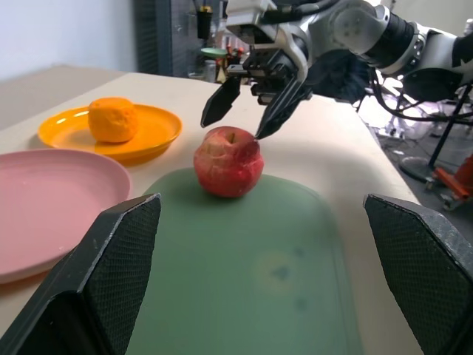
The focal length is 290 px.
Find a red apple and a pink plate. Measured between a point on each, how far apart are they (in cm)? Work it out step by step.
Red apple: pixel (229, 163), depth ≈ 29.3 cm
Pink plate: pixel (55, 190), depth ≈ 30.1 cm
Offset in the image plane ≈ 18.5 cm
Depth offset = 30.1 - 29.3 = 0.8 cm
Straight-line distance = √(offset in the image plane² + depth offset²) = √(18.5² + 0.8²) = 18.5 cm
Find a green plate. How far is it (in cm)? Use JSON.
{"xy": [248, 280], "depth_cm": 23.2}
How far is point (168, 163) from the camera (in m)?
0.385
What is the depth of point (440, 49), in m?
0.337
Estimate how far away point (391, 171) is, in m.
0.428
